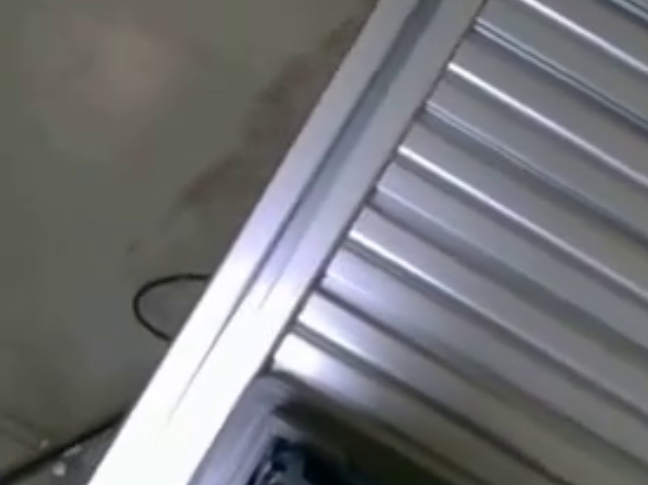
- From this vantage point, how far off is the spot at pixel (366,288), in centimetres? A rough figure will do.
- About 37cm from the camera.
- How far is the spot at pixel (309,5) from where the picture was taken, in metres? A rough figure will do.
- Its depth is about 1.26m.
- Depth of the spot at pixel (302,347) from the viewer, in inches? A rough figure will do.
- Somewhere near 15in.
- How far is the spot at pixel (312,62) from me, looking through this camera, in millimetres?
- I'd estimate 1255mm.
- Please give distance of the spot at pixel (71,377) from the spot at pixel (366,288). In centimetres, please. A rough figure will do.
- Around 91cm, point to point.
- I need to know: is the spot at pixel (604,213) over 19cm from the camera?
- Yes.
